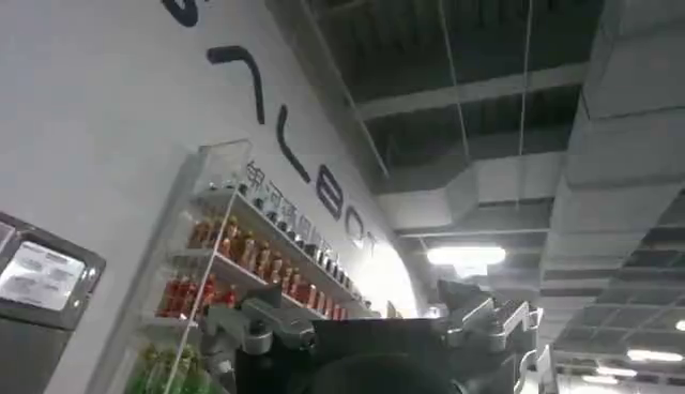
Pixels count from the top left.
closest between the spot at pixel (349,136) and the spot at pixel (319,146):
The spot at pixel (319,146)
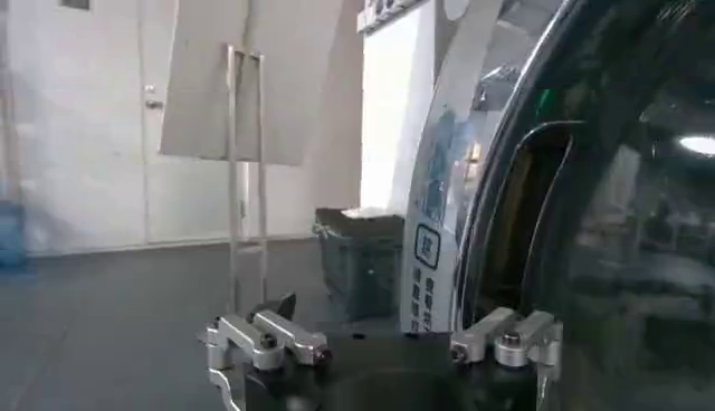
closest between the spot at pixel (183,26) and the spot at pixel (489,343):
The spot at pixel (489,343)
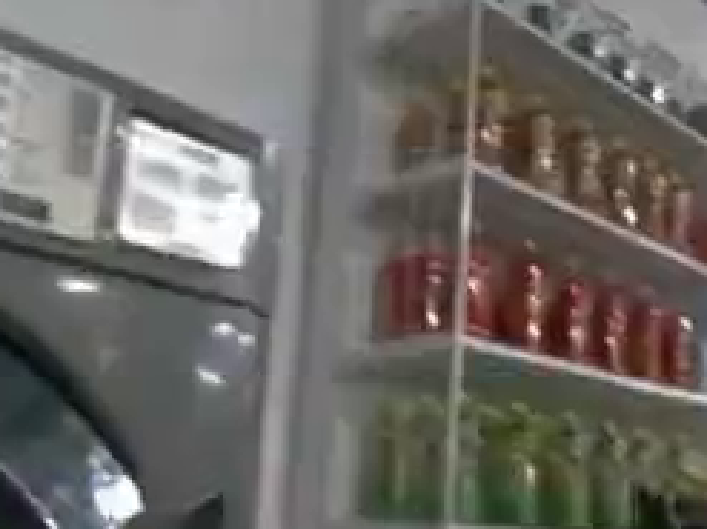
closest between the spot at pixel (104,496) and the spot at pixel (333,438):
The spot at pixel (104,496)
